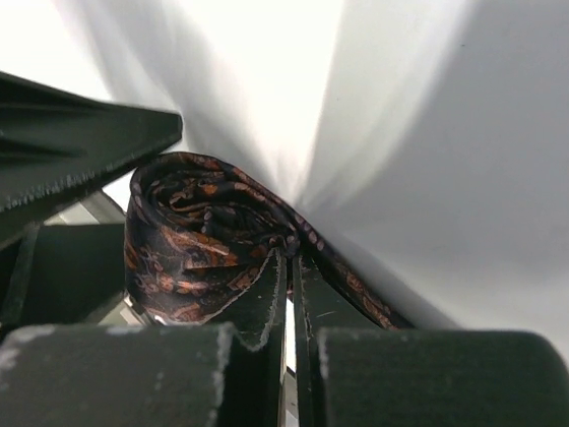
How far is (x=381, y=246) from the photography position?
0.115 metres

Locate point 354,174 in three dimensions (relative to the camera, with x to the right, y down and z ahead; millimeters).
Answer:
(18, -10, 103)

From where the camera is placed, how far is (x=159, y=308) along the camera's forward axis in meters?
0.148

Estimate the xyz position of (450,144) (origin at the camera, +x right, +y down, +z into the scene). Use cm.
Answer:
(3.3, -1.3, 7.7)

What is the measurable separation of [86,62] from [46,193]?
0.338ft

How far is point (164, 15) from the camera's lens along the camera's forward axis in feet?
0.396

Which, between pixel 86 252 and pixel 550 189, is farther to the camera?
pixel 86 252

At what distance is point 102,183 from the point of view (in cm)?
13.6

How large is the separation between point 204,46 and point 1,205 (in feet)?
0.240

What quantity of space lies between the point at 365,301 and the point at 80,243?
146mm

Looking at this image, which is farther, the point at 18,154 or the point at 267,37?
the point at 18,154

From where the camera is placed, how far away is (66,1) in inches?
6.55

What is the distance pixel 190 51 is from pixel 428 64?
80mm

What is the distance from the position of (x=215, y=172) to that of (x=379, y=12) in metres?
0.092

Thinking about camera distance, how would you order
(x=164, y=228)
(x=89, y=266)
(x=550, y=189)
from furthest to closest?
(x=89, y=266) > (x=164, y=228) > (x=550, y=189)

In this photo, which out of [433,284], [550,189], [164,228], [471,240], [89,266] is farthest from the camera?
[89,266]

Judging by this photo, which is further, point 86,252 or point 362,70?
point 86,252

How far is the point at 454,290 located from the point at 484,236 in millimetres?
24

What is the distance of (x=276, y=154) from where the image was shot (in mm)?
124

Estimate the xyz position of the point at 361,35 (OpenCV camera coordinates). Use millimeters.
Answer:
(15, -34, 76)

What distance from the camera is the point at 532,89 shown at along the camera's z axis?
0.196 ft

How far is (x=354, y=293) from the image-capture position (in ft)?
0.429

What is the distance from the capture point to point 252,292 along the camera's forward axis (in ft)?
0.327
